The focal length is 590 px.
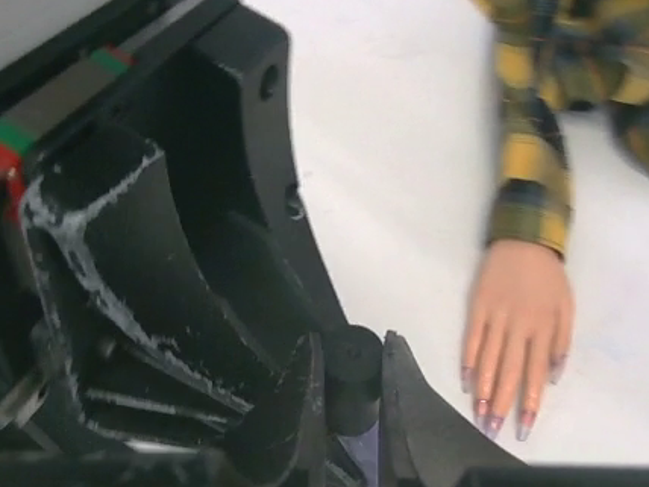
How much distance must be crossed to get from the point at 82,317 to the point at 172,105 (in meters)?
0.05

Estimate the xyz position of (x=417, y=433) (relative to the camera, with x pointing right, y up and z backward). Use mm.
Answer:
(13, -27, -83)

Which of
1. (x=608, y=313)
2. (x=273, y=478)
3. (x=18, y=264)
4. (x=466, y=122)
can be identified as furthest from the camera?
(x=466, y=122)

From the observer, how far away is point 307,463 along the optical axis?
79mm

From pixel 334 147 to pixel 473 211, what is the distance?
146 mm

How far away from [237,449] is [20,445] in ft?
1.36

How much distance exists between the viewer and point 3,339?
0.13 meters

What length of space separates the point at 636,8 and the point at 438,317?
344 mm

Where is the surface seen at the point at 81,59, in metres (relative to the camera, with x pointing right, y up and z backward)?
(-0.042, 0.032, -0.107)

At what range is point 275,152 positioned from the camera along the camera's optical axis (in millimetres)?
136

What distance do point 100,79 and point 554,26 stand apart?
55.3 centimetres

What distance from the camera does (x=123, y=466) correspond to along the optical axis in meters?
0.04

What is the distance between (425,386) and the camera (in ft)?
0.34

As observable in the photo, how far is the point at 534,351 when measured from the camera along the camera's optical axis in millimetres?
461

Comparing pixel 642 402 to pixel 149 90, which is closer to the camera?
pixel 149 90

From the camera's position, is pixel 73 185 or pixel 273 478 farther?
pixel 73 185

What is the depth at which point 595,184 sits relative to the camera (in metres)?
0.57

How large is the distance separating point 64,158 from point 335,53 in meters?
0.58

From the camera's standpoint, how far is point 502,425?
0.45 meters

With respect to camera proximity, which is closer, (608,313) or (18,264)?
(18,264)

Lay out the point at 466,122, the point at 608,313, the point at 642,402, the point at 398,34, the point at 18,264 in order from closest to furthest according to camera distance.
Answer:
the point at 18,264, the point at 642,402, the point at 608,313, the point at 466,122, the point at 398,34

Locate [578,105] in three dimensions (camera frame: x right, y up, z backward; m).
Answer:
(0.251, 0.136, -0.578)

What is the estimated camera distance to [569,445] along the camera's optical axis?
0.45m
